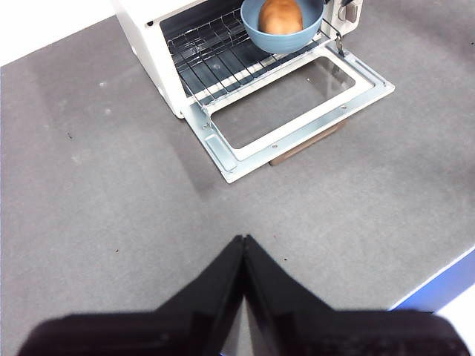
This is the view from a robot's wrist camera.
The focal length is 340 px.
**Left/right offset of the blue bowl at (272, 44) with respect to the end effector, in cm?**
Right 4.2cm.

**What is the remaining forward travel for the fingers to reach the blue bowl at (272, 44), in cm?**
41.9cm.

